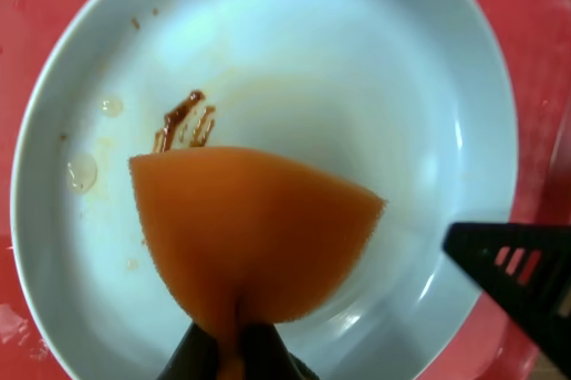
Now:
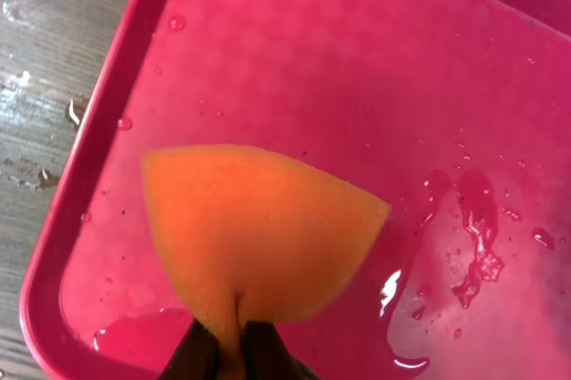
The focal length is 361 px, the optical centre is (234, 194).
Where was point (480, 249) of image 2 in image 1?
hidden
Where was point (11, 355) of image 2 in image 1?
out of view
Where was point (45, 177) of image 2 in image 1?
out of view
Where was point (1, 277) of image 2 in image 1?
out of view
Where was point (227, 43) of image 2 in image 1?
out of view
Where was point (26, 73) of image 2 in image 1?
out of view
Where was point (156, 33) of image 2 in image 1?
out of view
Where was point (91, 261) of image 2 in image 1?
out of view
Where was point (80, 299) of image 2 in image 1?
out of view
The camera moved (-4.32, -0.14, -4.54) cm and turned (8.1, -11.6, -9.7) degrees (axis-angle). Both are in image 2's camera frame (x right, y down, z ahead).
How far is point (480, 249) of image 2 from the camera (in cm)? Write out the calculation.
Same point in image 1: hidden, so can't triangulate
Depth: about 22.3 cm
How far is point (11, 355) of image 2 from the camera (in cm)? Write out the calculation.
Same point in image 1: out of view, so can't triangulate
Depth: about 18.7 cm
